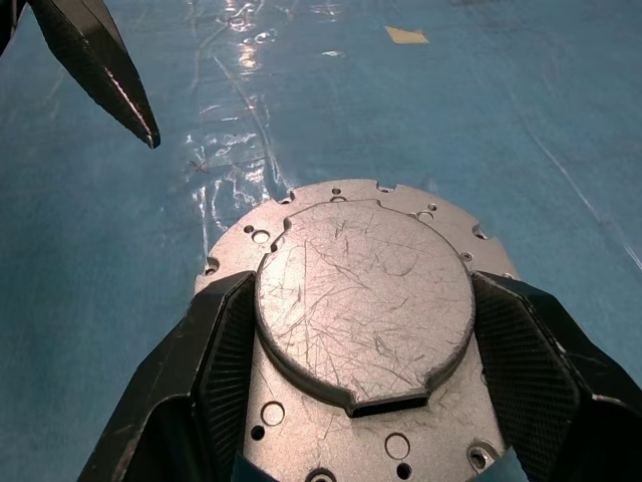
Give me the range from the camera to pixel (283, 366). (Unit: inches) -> 3.4
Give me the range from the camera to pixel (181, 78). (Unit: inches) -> 9.9
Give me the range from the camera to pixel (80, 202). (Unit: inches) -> 7.4
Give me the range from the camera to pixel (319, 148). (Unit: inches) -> 8.3
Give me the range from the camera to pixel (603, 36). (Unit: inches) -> 11.5
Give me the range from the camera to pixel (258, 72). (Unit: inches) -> 10.0
